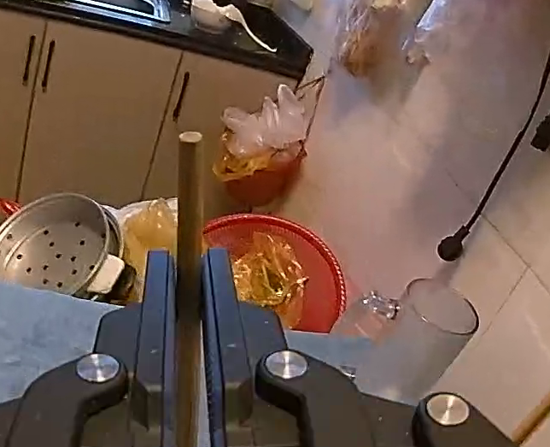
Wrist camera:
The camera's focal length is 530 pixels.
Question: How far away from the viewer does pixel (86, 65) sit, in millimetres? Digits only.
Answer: 1246

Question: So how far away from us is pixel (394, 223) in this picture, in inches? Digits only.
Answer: 35.1

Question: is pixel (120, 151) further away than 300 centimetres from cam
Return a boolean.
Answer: false

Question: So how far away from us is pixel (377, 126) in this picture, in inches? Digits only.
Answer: 39.1

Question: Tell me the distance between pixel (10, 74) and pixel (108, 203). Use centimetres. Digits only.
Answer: 47.8

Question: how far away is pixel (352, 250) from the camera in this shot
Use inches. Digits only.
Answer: 39.8

